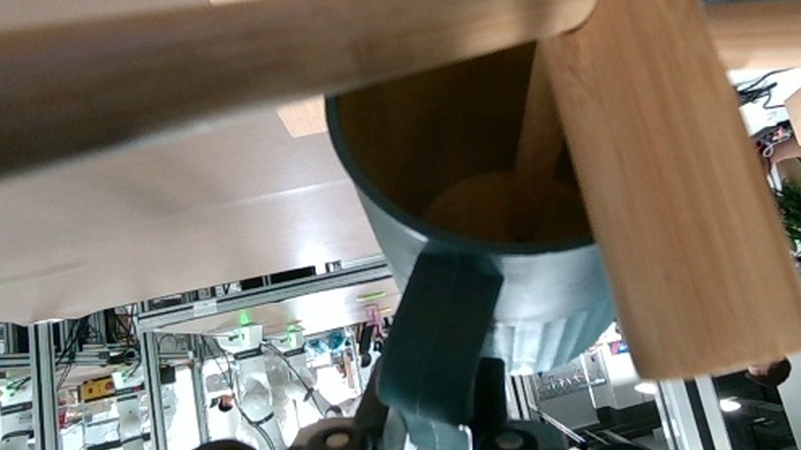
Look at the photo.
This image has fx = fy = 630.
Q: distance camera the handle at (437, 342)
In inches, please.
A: The depth is 4.7 inches.
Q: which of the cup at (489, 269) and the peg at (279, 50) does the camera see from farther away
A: The cup, by depth.
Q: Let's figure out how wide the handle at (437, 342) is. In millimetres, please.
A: roughly 18 millimetres
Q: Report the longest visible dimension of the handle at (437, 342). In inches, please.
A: Somewhere around 1.2 inches.
